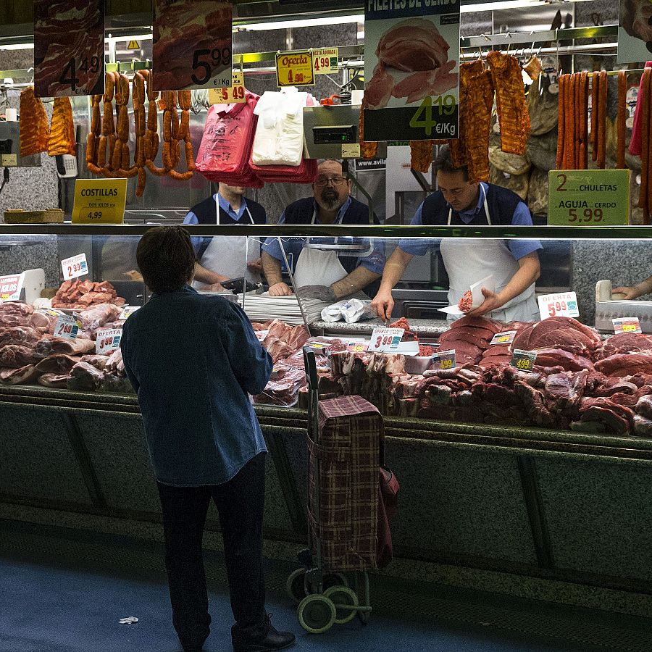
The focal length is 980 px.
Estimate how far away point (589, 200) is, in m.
4.012
